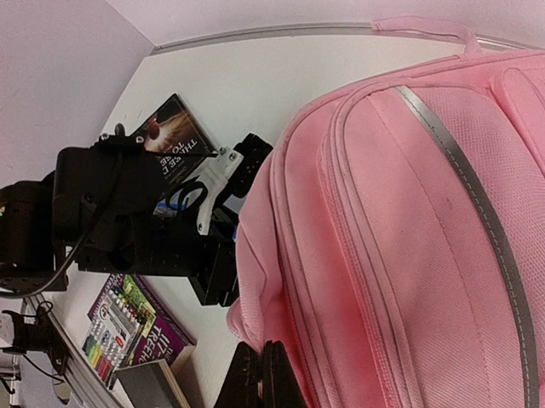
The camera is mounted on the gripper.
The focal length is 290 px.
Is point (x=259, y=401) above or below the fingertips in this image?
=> below
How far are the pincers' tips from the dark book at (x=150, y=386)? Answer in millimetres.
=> 326 mm
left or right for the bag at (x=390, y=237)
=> right
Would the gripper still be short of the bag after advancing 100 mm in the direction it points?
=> no
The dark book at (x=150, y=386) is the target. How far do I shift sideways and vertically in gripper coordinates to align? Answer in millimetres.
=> left by 154 mm, down by 265 mm
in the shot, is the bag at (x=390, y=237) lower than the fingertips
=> no
